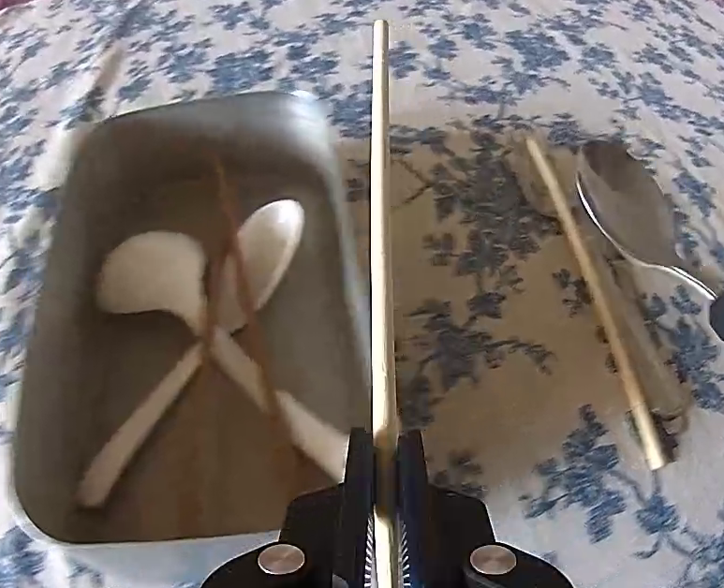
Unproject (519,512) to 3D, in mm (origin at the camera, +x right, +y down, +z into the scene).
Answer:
(58, 81, 197)

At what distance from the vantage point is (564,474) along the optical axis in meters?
0.205

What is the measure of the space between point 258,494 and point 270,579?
13.0cm

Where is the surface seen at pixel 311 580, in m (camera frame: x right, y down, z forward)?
(-0.008, 0.043, 0.078)

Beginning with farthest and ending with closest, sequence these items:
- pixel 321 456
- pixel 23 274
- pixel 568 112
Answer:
pixel 568 112
pixel 23 274
pixel 321 456

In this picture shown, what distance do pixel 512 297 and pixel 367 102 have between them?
0.574ft

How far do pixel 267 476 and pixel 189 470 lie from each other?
0.100ft

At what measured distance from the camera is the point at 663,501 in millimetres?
195

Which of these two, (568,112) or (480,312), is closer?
(480,312)

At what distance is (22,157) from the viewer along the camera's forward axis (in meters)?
0.333

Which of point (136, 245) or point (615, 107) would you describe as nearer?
point (136, 245)

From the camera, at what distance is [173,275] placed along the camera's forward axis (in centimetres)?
23.7

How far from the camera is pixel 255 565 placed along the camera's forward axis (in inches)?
3.12

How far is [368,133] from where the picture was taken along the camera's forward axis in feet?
1.100

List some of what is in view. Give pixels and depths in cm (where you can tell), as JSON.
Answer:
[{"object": "grey tray", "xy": [191, 117], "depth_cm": 27.1}, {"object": "blue-flowered tablecloth", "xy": [716, 61], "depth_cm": 43.3}, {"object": "pale chopstick", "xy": [380, 229]}]

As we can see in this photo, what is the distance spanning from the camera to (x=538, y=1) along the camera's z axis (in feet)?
1.571

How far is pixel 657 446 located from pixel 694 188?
189 millimetres

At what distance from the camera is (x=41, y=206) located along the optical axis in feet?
0.978
